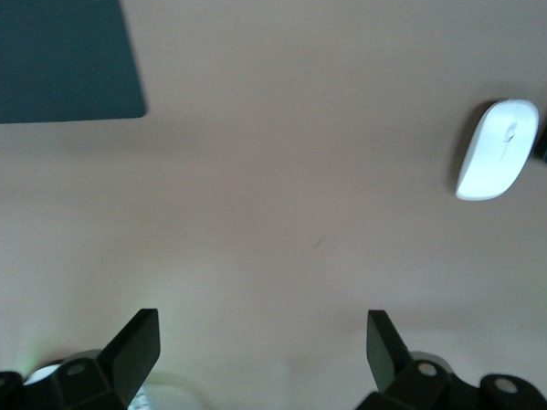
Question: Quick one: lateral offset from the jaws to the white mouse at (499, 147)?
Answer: right 21.9 centimeters

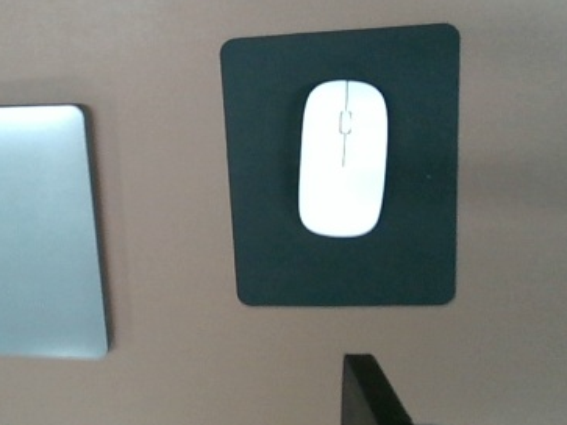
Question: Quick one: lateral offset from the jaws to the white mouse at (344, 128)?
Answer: right 10.6 centimeters

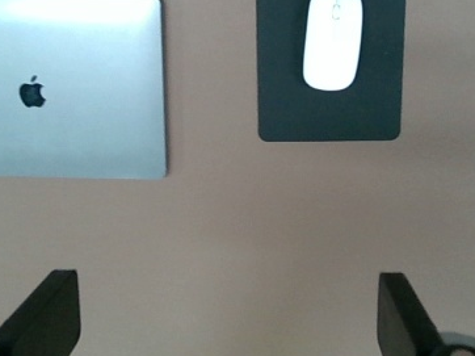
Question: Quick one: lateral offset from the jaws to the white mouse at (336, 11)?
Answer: right 9.0 centimeters

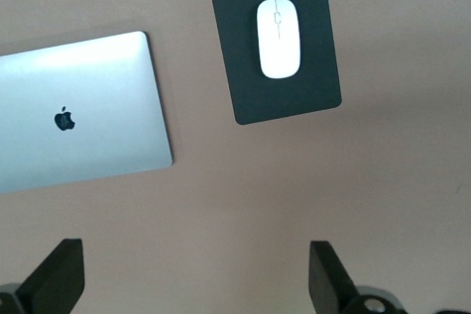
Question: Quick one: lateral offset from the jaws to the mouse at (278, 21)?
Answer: right 9.0 centimeters

